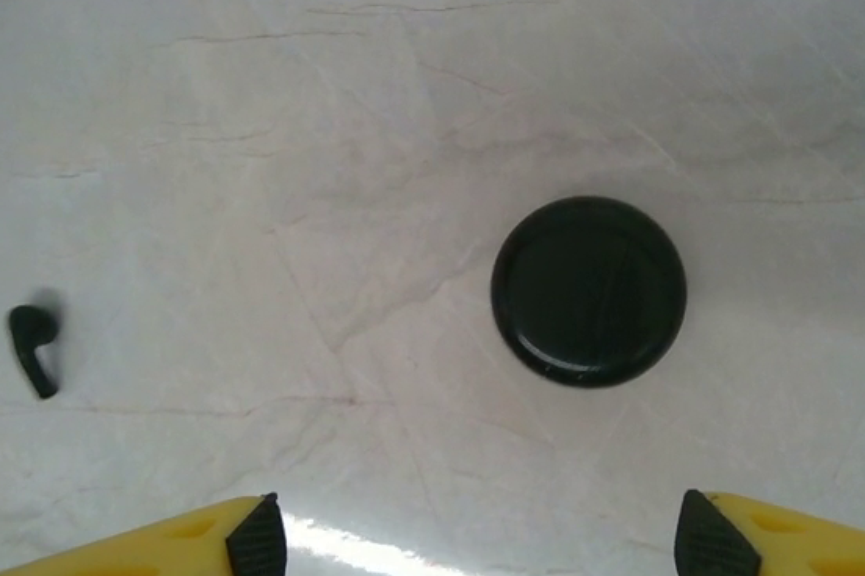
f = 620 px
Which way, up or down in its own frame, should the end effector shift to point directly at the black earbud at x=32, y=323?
down
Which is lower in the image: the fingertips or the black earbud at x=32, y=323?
the fingertips
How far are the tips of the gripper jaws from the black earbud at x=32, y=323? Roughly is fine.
7 in
